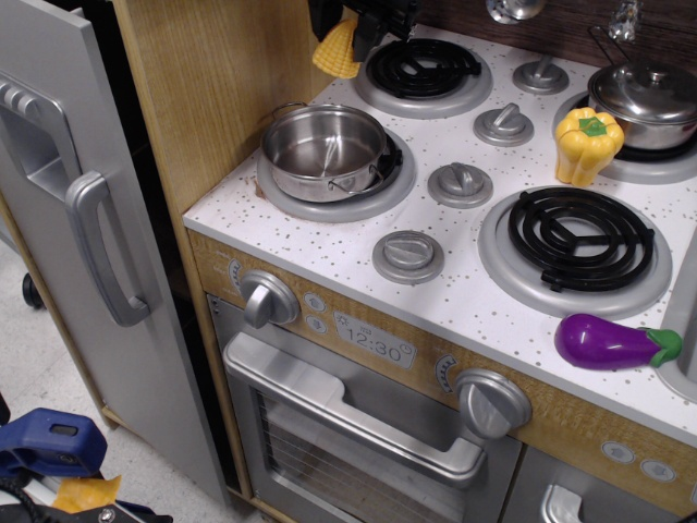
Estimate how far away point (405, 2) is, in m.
0.440
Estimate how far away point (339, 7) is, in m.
0.499
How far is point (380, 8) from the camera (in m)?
0.451
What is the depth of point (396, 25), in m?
0.455
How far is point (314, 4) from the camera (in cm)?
47.5
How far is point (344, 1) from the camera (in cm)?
46.8
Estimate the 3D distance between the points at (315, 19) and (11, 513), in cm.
37.2
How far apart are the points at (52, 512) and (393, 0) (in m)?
0.357
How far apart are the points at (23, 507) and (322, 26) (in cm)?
37.2
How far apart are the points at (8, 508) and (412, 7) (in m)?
0.367
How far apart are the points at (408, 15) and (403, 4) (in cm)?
0.8
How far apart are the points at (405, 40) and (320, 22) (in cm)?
6.9
